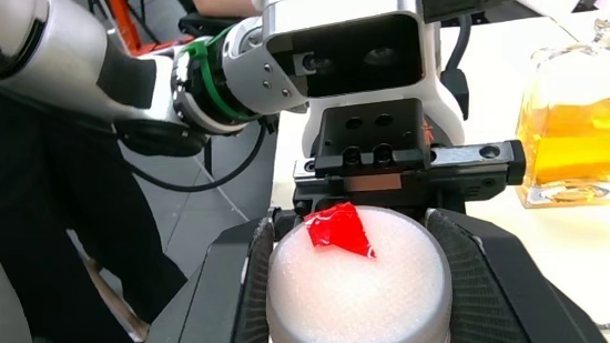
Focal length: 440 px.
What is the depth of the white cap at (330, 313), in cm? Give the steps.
True size ~ 3.4 cm
Opposite edges: (267, 313), (448, 313)
Size in pixels = 448 - 267 = 181 px
Depth = focal length * true size / size in pixels = 440 * 3.4 / 181 = 8.3 cm
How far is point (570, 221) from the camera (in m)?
0.334
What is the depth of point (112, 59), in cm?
27.8
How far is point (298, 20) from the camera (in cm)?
10.6
